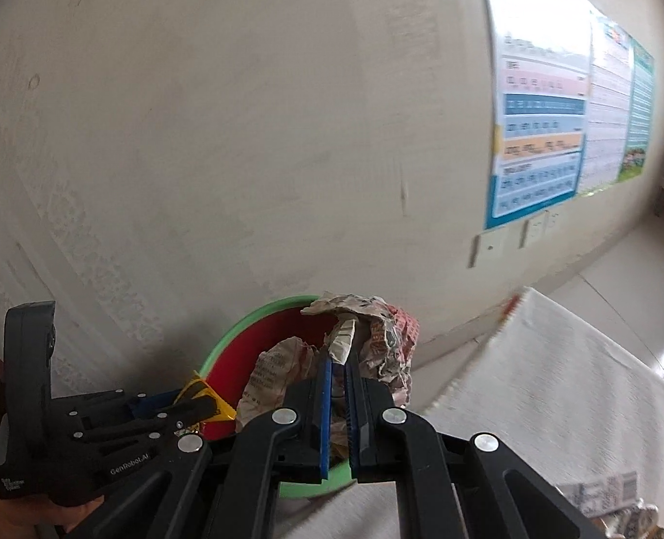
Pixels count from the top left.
Q: How far back from the lens is the point at (310, 205)? (in metres)
A: 0.411
Q: depth of the point at (371, 476)
(in metres)
A: 0.063
Q: Distance between the point at (492, 88) and the point at (310, 205) please
(in metres)
A: 0.366
Q: Estimate the distance from the camera to the point at (358, 513). (in metres)
A: 0.202
Q: what is distance of the point at (492, 88) to the camera
(in metres)
A: 0.373
